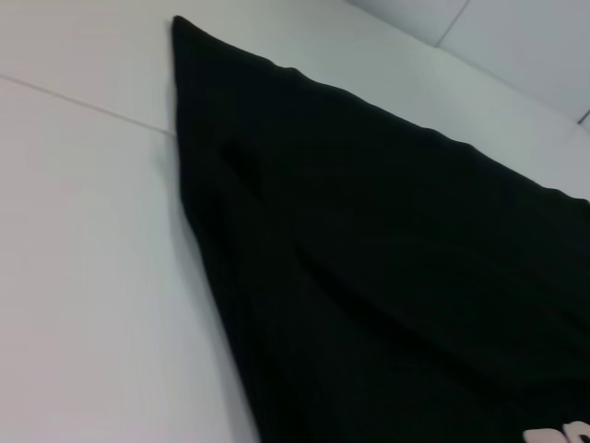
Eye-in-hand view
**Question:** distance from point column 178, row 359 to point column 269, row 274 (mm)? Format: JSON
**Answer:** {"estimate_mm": 73}

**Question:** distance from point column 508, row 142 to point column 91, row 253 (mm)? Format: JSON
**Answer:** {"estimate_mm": 616}

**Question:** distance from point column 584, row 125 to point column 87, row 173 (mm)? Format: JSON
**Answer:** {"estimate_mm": 1084}

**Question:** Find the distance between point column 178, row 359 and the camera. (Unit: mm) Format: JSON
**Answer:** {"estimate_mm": 215}

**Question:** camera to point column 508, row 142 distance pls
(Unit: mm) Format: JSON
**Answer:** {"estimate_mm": 719}

